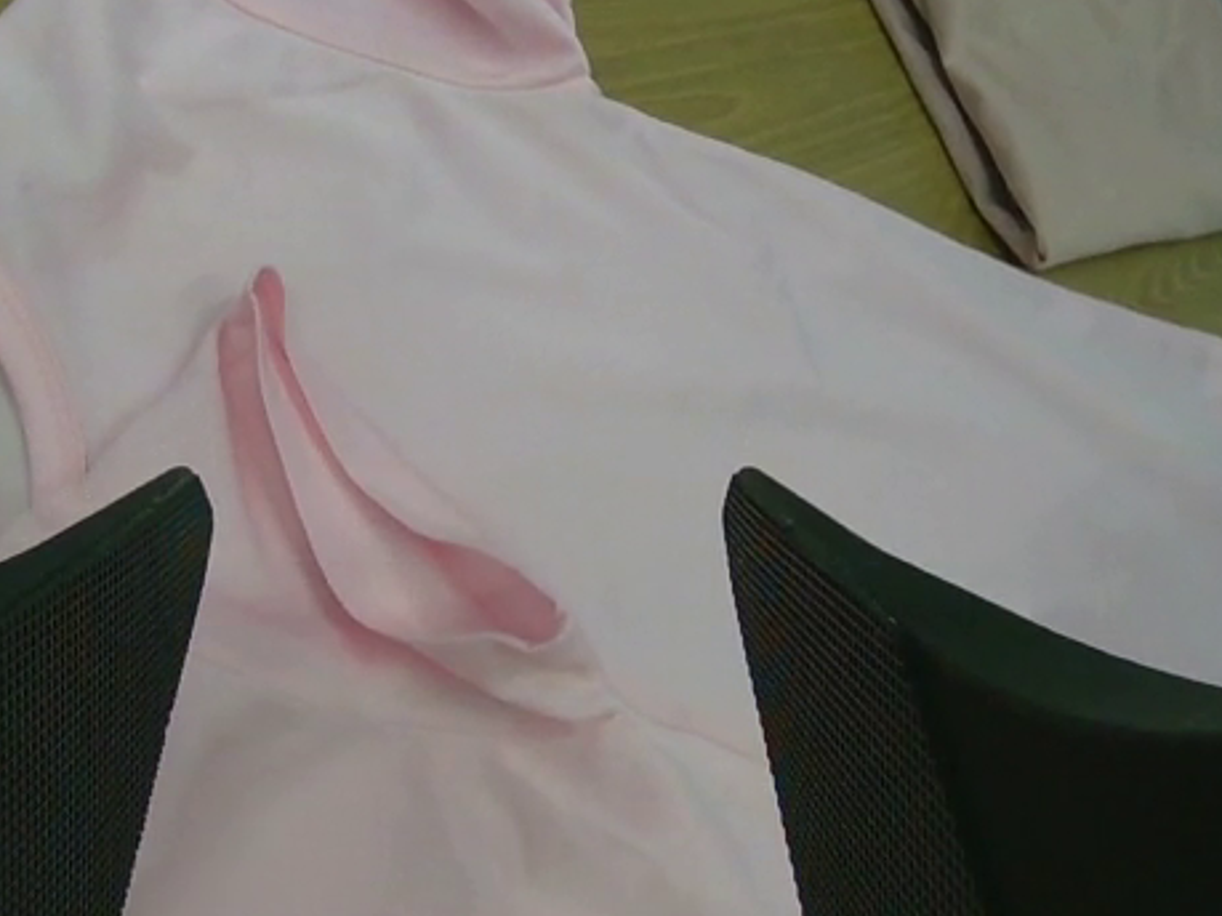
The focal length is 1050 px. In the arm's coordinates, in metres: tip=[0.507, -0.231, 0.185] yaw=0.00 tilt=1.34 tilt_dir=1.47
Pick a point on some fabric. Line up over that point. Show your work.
Fabric: at (280, 209)
Spot straight below the gripper: (244, 667)
Offset right in the image ≈ -0.005 m (measured in the arm's xy plane; from this camera angle, the point appears right of the landing spot)
Offset up in the image ≈ 0.143 m
Image right, in the arm's axes = (cos(yaw), sin(yaw)) = (cos(0.00), sin(0.00)) = (1.000, 0.000)
Image up, in the arm's axes = (-sin(yaw), cos(yaw)) = (0.000, 1.000)
Move = offset right × image right + offset up × image up = -0.005 × (1.000, 0.000) + 0.143 × (0.000, 1.000) = (-0.005, 0.143) m
Target = tip + move = (0.507, -0.231) + (-0.005, 0.143) = (0.502, -0.088) m
Distance to move = √((-0.005)² + 0.143²) = 0.143 m
Lined up before moving (within 0.02 m)? 0.143 ≥ 0.02, so no
